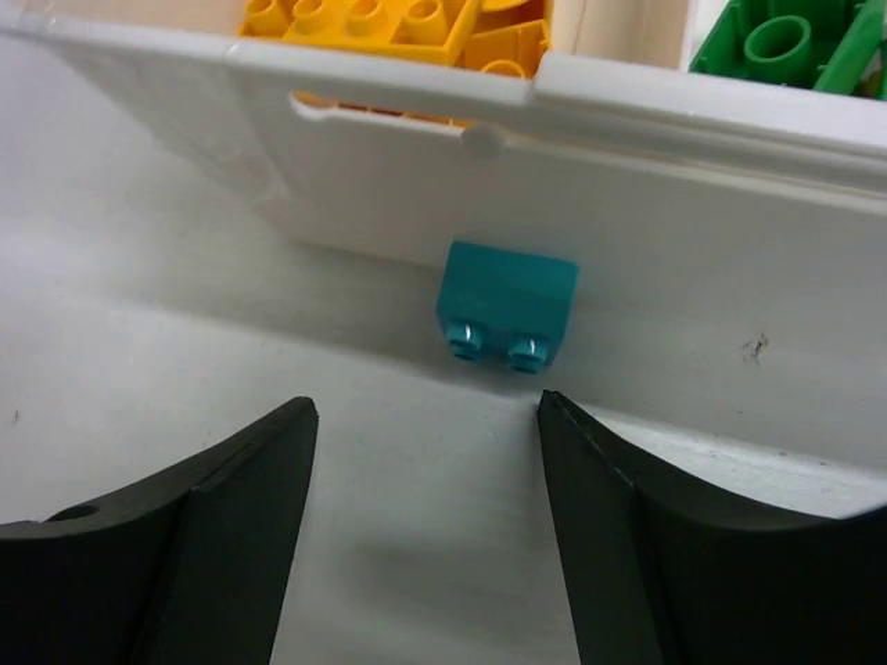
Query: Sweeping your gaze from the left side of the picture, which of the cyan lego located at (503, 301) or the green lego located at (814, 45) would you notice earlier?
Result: the cyan lego
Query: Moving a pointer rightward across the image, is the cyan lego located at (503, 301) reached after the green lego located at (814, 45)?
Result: no
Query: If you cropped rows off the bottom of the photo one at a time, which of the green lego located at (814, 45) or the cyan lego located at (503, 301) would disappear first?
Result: the cyan lego
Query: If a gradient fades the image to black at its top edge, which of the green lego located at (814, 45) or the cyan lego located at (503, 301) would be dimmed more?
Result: the green lego
